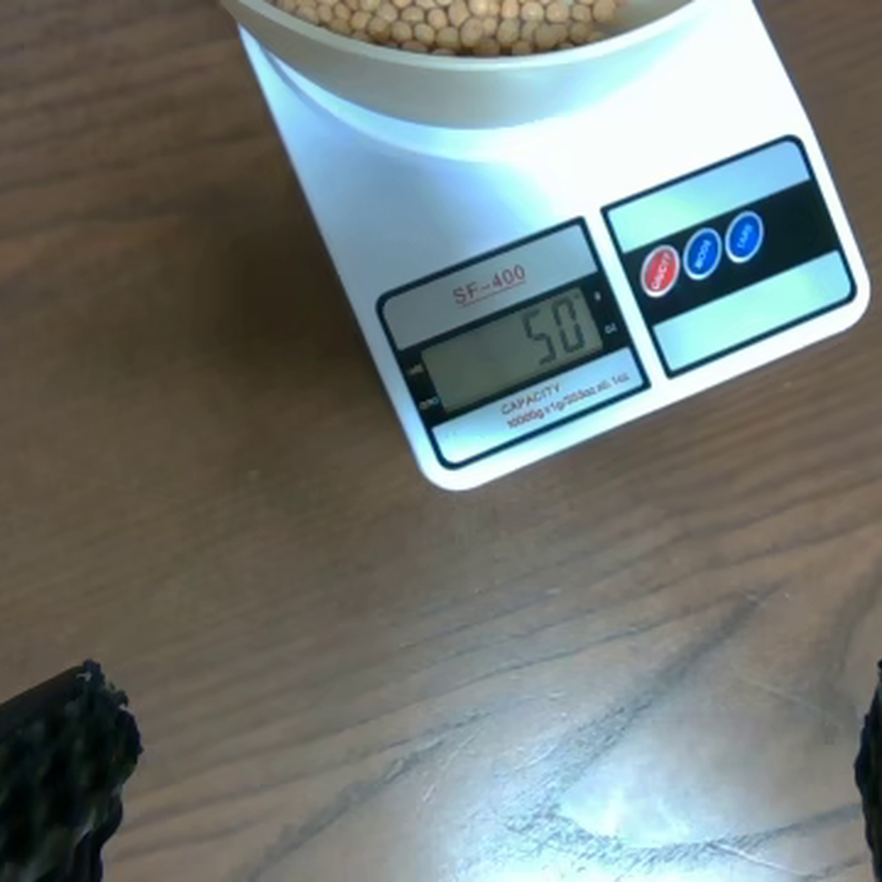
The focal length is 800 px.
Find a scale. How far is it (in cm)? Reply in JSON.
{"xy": [596, 256], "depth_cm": 23.7}
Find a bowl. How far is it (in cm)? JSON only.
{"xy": [437, 89], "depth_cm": 16.5}
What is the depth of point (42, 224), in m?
0.25
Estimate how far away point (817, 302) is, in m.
0.24
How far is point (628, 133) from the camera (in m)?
0.24
